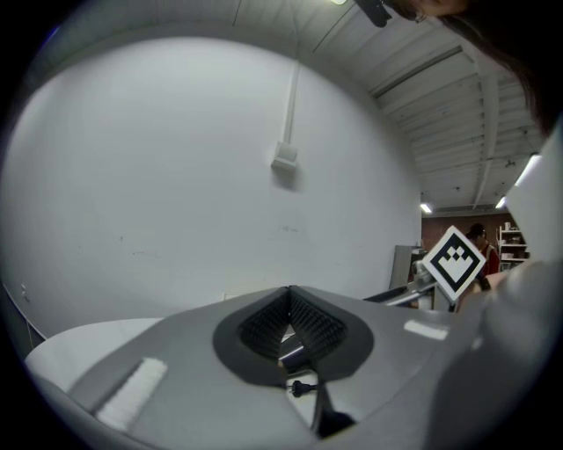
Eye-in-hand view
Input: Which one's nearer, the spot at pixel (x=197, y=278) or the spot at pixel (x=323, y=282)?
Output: The spot at pixel (x=197, y=278)
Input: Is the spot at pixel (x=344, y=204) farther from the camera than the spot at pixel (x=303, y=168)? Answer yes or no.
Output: Yes
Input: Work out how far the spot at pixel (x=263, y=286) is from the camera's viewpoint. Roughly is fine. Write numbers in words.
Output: Four hundred thirty-eight millimetres
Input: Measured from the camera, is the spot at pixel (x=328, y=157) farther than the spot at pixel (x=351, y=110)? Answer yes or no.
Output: No
